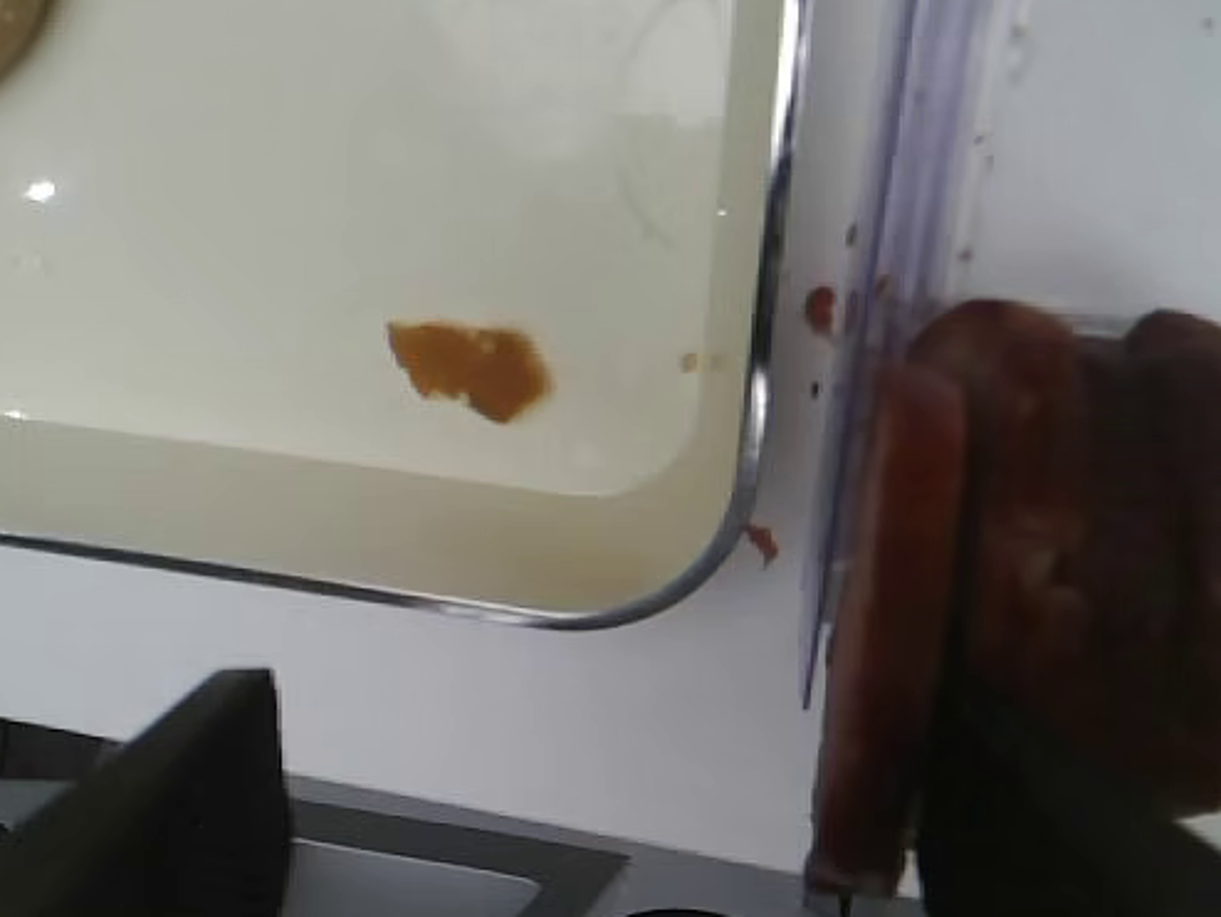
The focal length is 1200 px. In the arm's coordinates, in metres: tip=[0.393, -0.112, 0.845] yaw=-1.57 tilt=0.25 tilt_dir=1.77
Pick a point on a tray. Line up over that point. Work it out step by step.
Tray: pixel (310, 114)
Spot straight below the gripper: (703, 491)
Offset right in the picture ≈ -0.063 m
Offset up in the picture ≈ 0.048 m
Picture right, in the arm's axes = (cos(yaw), sin(yaw)) = (cos(-1.57), sin(-1.57)) = (0.001, -1.000)
Picture up, in the arm's axes = (-sin(yaw), cos(yaw)) = (1.000, 0.001)
Move = offset right × picture right + offset up × picture up = -0.063 × (0.001, -1.000) + 0.048 × (1.000, 0.001) = (0.048, 0.063) m
Goal = tip + move = (0.393, -0.112) + (0.048, 0.063) = (0.441, -0.049) m
Length of the move = √(0.048² + 0.063²) = 0.079 m
Lined up to begin with (within 0.02 m)? 0.079 ≥ 0.02, so no
